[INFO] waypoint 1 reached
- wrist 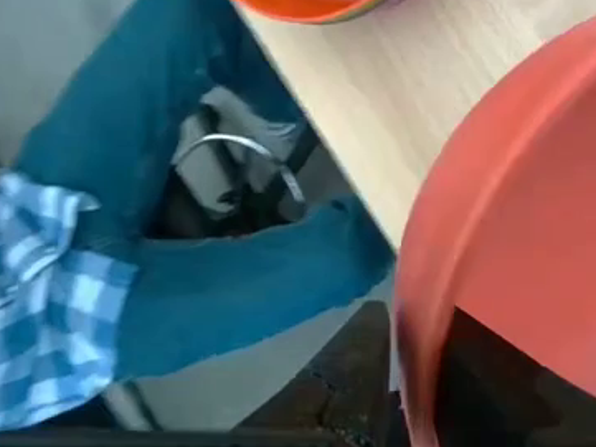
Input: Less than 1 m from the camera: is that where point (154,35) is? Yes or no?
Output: yes
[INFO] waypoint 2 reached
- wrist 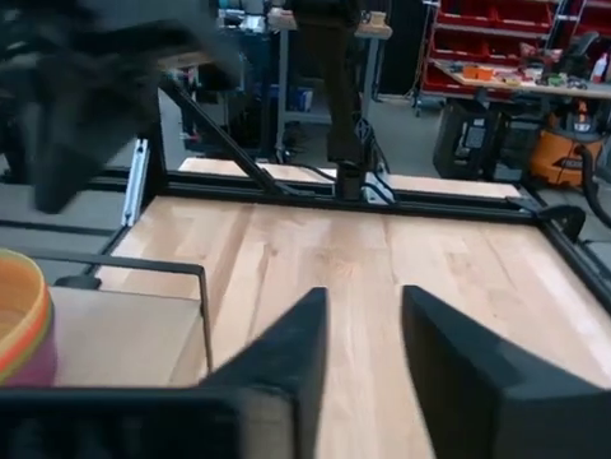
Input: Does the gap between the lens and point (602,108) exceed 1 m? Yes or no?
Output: yes
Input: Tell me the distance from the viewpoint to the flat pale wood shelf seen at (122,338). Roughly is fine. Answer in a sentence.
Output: Relative to the camera, the flat pale wood shelf seen at (122,338) sits at a depth of 0.28 m.
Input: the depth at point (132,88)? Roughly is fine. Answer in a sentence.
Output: By my estimate, point (132,88) is 0.22 m from the camera.
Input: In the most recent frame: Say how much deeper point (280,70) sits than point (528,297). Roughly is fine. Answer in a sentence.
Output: From the viewpoint, point (280,70) is farther than point (528,297) by approximately 2.11 m.
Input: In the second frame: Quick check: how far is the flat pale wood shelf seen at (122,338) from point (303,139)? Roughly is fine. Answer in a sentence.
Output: A straight line from the flat pale wood shelf seen at (122,338) to point (303,139) would be 3.27 m long.
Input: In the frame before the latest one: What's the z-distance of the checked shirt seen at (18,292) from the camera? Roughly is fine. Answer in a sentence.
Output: Along the camera's viewing axis, the checked shirt seen at (18,292) is 0.70 m out.
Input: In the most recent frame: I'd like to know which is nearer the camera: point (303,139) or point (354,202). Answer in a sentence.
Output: Of point (354,202) and point (303,139), the one nearer the lens is point (354,202).
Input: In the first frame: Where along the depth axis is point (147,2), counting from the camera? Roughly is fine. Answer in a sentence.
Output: Seen from the camera, point (147,2) lies at a depth of 0.74 m.
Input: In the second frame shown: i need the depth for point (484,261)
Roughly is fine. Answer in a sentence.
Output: The distance between the lens and point (484,261) is 0.65 m.
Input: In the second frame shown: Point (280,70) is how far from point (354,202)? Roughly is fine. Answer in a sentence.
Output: The straight-line distance between point (354,202) and point (280,70) is 2.18 m.
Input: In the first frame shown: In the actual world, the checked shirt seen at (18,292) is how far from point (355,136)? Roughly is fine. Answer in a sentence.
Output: The direct distance between the checked shirt seen at (18,292) and point (355,136) works out to 0.58 m.
